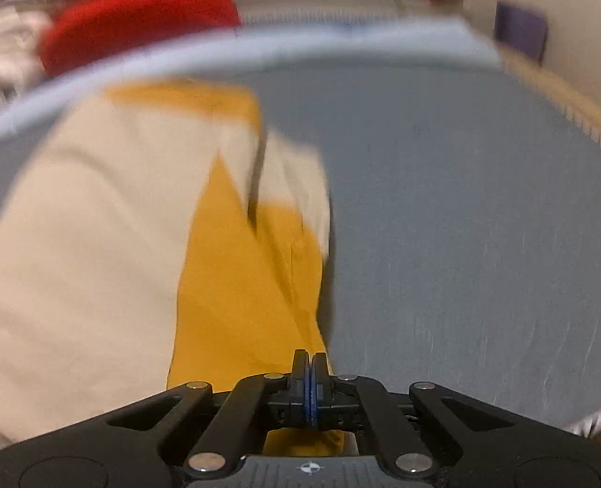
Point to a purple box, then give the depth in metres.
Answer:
(522, 29), 1.029 metres

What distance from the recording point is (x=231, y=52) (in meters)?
0.77

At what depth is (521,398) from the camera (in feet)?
0.61

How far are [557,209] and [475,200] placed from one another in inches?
4.73

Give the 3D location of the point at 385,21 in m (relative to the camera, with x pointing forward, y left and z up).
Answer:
(1.309, -0.364, 1.010)

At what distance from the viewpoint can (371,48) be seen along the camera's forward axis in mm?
825

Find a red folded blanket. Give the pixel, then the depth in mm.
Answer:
[136, 24], 758 mm

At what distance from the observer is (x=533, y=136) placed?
1.612ft

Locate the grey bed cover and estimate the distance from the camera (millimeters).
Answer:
[480, 221], 320 millimeters

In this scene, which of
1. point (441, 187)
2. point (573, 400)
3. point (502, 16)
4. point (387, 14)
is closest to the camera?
point (573, 400)

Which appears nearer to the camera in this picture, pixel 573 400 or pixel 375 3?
pixel 573 400

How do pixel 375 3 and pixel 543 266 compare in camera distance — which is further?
pixel 375 3

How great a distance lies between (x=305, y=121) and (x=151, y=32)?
67.1 centimetres

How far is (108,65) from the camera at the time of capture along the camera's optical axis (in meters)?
0.76

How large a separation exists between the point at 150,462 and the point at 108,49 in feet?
3.57

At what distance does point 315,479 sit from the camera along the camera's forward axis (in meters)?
0.05

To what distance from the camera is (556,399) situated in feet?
0.60

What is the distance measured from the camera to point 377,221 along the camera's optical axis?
12.56 inches

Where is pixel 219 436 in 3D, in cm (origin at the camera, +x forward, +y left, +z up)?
(6.2, 1.7, -3.8)

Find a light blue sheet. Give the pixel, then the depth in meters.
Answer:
[268, 43], 0.807 meters

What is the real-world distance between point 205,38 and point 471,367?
3.197 ft
